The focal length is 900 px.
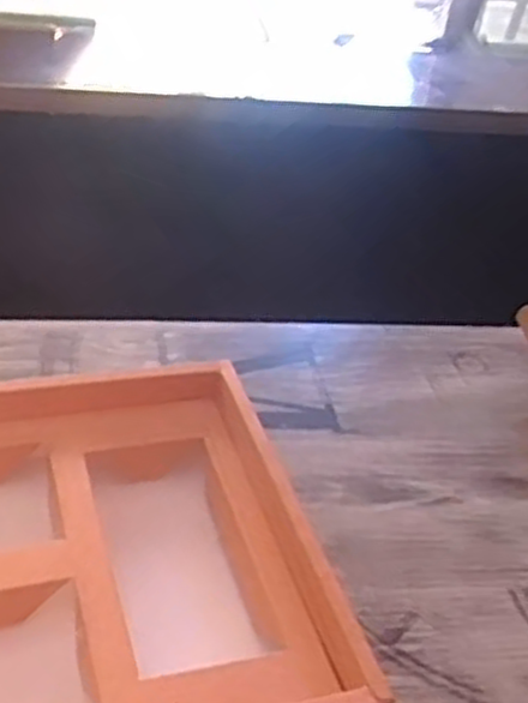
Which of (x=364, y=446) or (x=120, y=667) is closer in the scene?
(x=120, y=667)

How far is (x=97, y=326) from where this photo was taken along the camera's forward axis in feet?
2.58

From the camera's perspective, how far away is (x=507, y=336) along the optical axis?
861mm

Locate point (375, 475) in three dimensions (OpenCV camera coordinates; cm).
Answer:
(8.2, 9.3, 70.0)

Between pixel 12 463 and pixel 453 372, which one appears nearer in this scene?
pixel 12 463

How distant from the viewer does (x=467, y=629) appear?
60.3 centimetres

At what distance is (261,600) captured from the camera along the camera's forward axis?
56.3cm

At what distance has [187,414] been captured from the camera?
661mm

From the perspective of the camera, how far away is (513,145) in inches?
46.40

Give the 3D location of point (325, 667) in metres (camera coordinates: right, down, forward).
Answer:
(0.033, 0.173, 0.516)

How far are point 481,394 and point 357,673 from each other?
0.35 metres

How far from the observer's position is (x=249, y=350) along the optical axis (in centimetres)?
78.4

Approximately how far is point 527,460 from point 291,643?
291 mm

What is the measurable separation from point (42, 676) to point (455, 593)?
272 millimetres

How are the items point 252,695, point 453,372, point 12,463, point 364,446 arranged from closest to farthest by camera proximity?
point 252,695, point 12,463, point 364,446, point 453,372

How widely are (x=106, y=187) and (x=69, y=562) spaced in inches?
44.75

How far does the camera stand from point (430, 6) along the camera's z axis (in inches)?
81.41

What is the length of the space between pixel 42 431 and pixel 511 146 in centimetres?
79.8

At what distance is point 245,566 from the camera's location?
0.58 m

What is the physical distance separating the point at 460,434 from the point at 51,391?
1.078 ft

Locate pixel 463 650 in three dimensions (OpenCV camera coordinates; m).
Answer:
(0.122, 0.184, 0.587)

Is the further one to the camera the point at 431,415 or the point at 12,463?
the point at 431,415

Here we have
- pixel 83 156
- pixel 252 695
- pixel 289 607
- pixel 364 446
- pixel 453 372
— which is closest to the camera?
pixel 252 695
